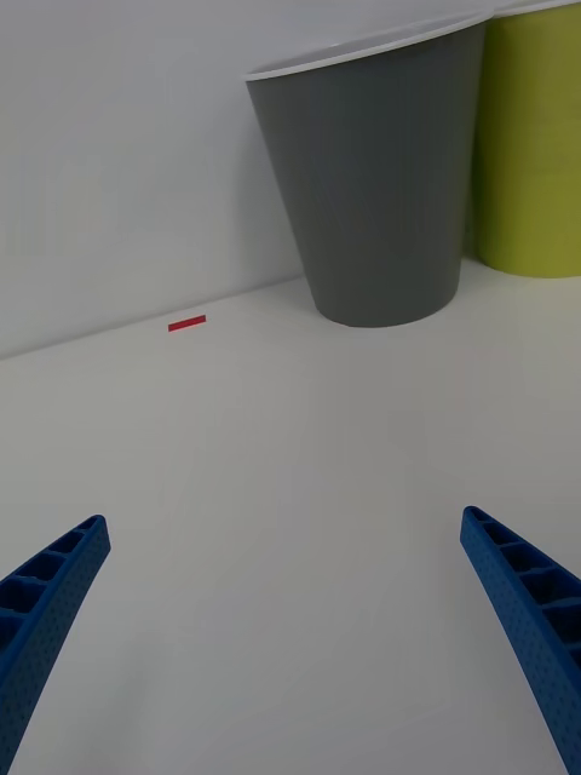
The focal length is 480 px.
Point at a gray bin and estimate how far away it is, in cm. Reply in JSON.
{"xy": [377, 183], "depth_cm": 38.0}
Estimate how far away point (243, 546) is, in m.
0.294
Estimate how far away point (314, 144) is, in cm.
36.9
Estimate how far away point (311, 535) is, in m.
0.290
